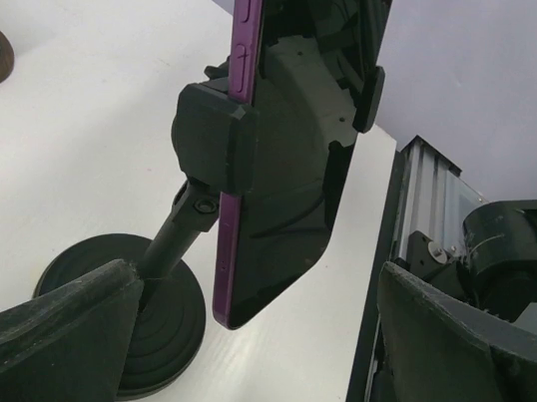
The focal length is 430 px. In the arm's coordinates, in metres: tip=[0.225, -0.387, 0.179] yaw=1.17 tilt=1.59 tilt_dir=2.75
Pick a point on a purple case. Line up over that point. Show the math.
Purple case: pixel (241, 83)
Where the gripper would land: (255, 268)
Gap right in the picture ≈ -0.033 m
Gap up in the picture ≈ 0.013 m
Picture right, in the arm's axes = (cos(yaw), sin(yaw)) = (cos(1.17), sin(1.17)) = (0.390, 0.921)
Picture up, in the arm's axes = (-sin(yaw), cos(yaw)) = (-0.921, 0.390)
Move = gap right × picture right + gap up × picture up = -0.033 × (0.390, 0.921) + 0.013 × (-0.921, 0.390) = (-0.025, -0.025) m
Target = tip + move = (0.225, -0.387) + (-0.025, -0.025) = (0.200, -0.412) m
Distance to move = √((-0.025)² + (-0.025)²) = 0.035 m
Lined up to begin with (within 0.02 m)? 0.035 ≥ 0.02, so no
